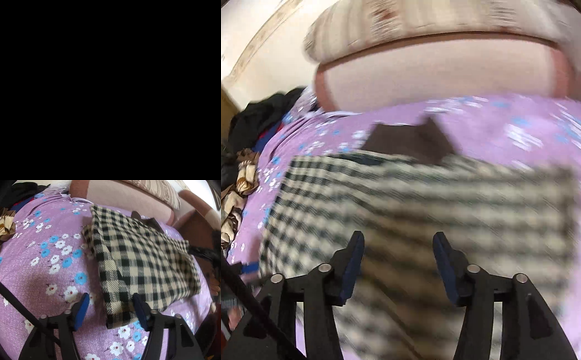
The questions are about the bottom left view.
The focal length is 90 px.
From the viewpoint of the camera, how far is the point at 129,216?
0.359 metres

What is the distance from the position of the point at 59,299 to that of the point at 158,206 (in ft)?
2.377

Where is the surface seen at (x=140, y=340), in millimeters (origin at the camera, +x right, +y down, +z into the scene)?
(55, 130, 116)

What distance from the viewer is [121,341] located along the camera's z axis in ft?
0.361

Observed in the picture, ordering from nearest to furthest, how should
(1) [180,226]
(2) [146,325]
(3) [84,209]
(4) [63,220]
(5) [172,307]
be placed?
(2) [146,325]
(5) [172,307]
(4) [63,220]
(3) [84,209]
(1) [180,226]

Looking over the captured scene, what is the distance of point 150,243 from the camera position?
8.37 inches

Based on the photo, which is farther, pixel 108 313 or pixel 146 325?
pixel 108 313

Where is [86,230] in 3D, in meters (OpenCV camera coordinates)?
(-0.060, -0.098, 0.198)

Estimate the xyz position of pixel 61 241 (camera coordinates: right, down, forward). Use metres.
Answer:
(-0.115, -0.066, 0.173)

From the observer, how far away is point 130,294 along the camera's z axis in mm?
125

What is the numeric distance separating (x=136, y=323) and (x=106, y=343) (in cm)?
6.6

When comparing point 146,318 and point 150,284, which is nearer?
point 146,318

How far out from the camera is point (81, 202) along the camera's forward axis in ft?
1.092

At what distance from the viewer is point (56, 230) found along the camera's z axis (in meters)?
0.186

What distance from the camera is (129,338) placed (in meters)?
0.116

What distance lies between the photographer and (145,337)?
0.400 ft

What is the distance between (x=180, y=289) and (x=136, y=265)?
0.144 m

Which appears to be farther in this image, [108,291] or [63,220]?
[63,220]

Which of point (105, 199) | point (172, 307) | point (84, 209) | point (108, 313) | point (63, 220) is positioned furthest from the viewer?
point (105, 199)

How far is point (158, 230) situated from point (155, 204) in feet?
1.022

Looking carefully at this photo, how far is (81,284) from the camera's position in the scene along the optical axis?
143mm

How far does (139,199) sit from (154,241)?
38.7 centimetres

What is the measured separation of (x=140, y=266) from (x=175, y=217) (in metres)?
0.831
